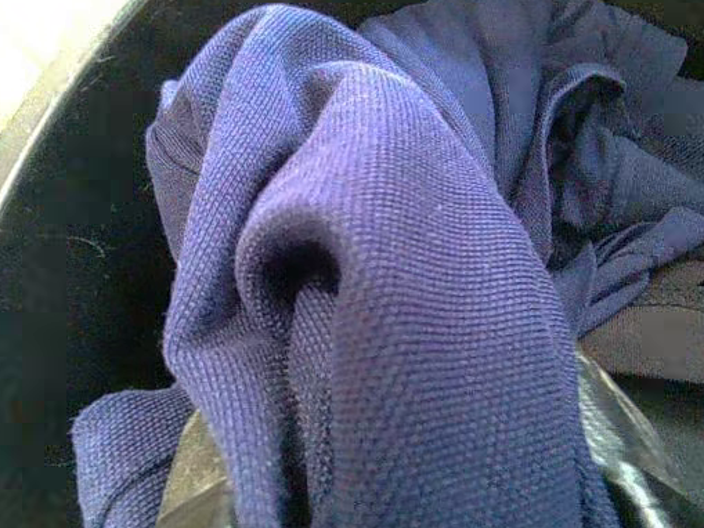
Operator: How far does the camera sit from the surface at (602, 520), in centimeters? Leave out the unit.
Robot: 6.1
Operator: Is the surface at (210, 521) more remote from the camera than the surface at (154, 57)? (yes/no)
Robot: no
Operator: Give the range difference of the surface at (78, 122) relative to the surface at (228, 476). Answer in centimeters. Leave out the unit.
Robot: 6.3
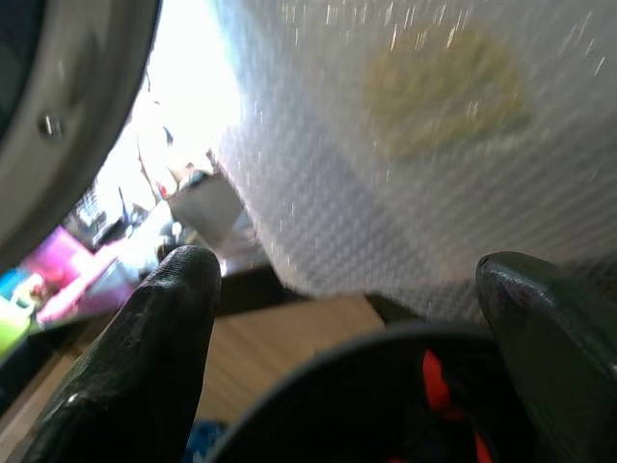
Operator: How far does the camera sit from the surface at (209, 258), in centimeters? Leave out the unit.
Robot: 9.9
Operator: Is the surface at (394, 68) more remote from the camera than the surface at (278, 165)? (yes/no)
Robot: no
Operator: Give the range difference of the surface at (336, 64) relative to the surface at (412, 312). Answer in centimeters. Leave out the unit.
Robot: -10.3
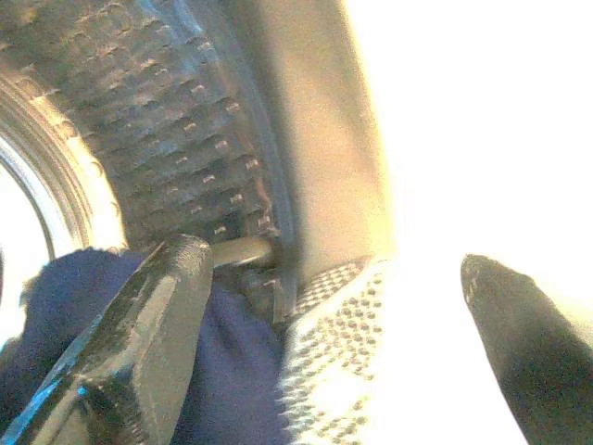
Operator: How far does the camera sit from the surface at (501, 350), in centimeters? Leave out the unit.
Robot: 8.0
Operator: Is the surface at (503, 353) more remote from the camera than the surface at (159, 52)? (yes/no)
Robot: no
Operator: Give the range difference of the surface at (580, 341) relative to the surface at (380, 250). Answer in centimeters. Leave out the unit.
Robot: -19.7
